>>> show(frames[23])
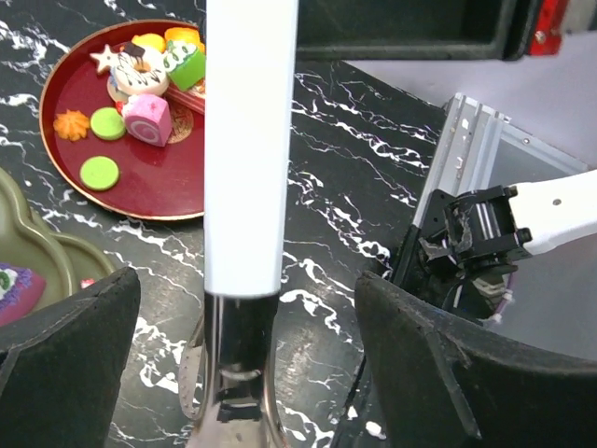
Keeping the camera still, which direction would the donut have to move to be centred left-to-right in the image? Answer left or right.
right
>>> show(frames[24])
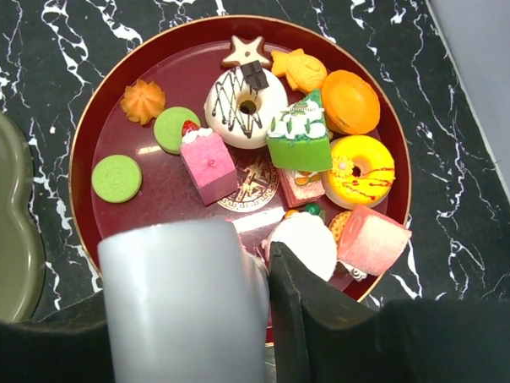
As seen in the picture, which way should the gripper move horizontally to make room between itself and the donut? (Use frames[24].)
left
